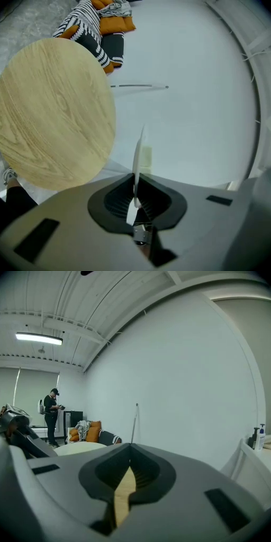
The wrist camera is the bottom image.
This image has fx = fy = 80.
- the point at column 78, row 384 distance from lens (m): 2.61
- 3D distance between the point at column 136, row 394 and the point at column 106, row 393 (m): 0.81
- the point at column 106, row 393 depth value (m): 1.52
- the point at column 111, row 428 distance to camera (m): 1.33
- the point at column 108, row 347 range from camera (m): 1.63
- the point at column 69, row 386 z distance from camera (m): 2.38
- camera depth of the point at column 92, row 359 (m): 2.10
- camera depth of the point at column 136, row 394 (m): 0.98
